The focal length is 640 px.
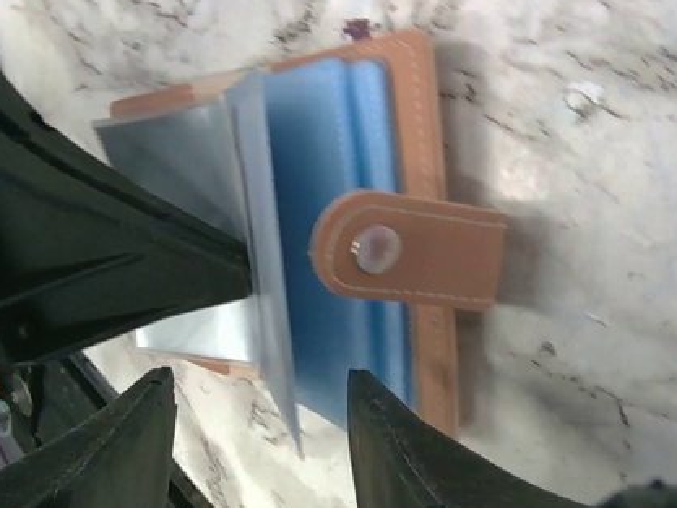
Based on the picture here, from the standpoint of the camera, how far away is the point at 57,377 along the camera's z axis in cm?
37.7

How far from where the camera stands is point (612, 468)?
0.145m

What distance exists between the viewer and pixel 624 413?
14.1cm

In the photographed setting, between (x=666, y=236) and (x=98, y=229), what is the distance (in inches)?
5.71

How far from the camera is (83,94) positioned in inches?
10.83

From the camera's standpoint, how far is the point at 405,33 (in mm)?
146

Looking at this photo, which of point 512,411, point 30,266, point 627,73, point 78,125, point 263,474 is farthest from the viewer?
point 78,125

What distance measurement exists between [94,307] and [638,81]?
159 millimetres

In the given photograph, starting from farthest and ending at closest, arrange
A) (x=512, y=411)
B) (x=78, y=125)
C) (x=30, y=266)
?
(x=78, y=125) → (x=30, y=266) → (x=512, y=411)

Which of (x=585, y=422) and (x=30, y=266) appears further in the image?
(x=30, y=266)

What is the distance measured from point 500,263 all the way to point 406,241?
0.097ft

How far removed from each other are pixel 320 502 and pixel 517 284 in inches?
4.57

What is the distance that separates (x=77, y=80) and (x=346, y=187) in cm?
17.5

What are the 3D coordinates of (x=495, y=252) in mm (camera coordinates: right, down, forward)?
(35, 0, 145)

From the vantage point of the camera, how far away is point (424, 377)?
15.9cm

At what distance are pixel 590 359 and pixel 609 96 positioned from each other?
0.056m

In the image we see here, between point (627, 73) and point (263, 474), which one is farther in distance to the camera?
point (263, 474)

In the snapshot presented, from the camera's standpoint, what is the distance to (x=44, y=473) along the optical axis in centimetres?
8.2

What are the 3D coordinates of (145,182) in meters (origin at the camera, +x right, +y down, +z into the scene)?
(-0.068, -0.025, 0.222)

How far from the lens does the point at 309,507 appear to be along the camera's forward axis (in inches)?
8.90

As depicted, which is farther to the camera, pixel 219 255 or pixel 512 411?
pixel 219 255

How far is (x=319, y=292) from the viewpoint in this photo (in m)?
0.178

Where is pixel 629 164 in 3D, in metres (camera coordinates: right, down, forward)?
(0.057, -0.017, 0.131)
